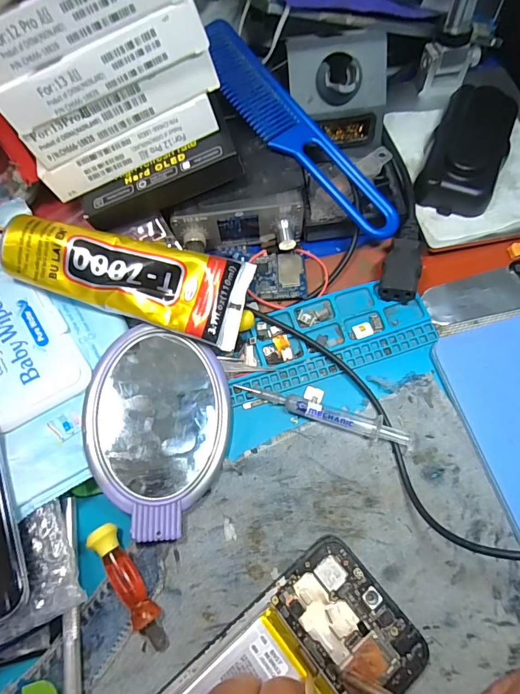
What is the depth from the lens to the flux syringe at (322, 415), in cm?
24.7
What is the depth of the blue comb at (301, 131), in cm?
27.7
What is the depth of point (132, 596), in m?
0.211
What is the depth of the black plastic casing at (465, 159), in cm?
28.8
